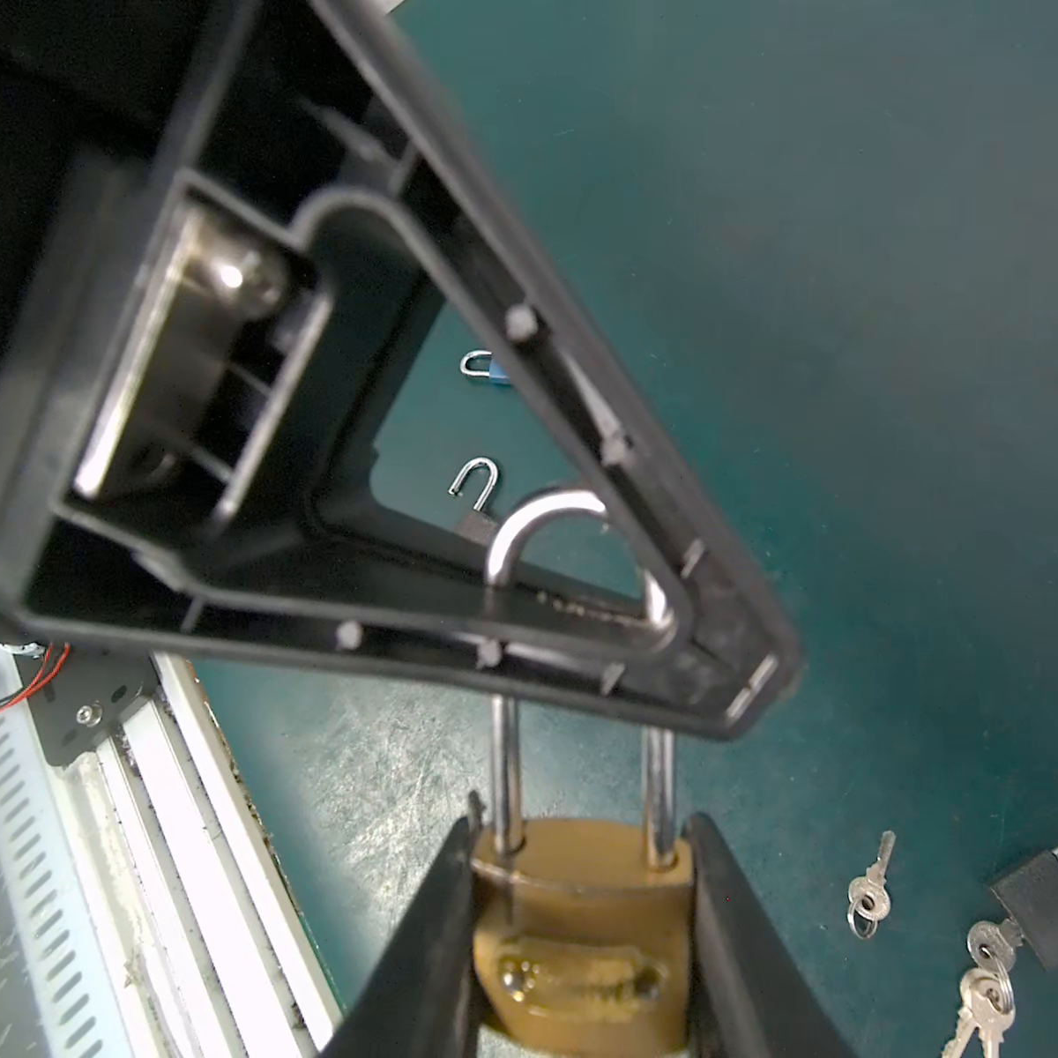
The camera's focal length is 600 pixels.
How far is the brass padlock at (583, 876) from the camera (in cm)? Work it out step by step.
Actual size ~ 2.9 cm
Opposite edges: (476, 875), (693, 879)
Apparent size = sqrt((693 - 476)**2 + (879 - 875)**2) = 217 px
Distance = focal length * actual size / apparent size = 600 * 2.9 / 217 = 8.0 cm
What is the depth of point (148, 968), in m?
0.299
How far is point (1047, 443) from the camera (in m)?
0.305
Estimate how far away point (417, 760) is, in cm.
31.2
